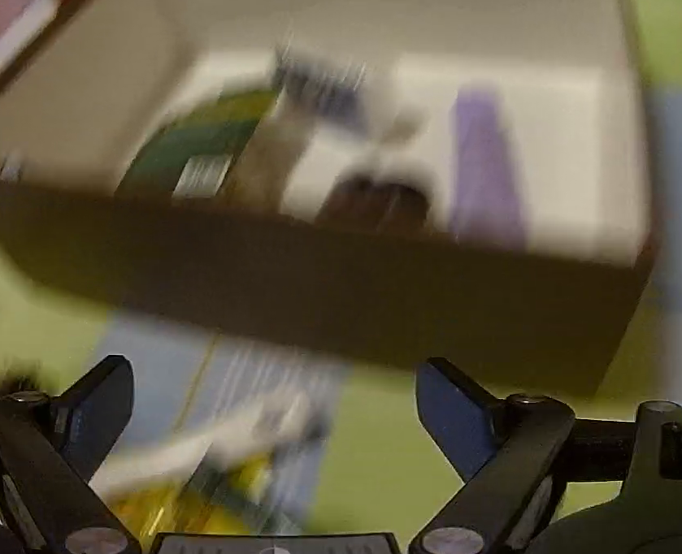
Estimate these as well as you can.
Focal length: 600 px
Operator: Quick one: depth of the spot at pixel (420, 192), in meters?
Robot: 0.305 m
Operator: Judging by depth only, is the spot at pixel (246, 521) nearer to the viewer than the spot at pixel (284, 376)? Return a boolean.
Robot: true
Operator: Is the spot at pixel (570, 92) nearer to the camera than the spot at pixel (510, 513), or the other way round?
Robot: the spot at pixel (510, 513)
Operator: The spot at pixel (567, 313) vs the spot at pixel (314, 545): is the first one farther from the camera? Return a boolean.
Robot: true
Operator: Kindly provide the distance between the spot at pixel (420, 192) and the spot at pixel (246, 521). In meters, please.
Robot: 0.179 m
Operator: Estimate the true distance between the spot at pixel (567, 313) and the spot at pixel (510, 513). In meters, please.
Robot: 0.140 m
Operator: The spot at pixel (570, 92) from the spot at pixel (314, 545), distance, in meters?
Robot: 0.386 m
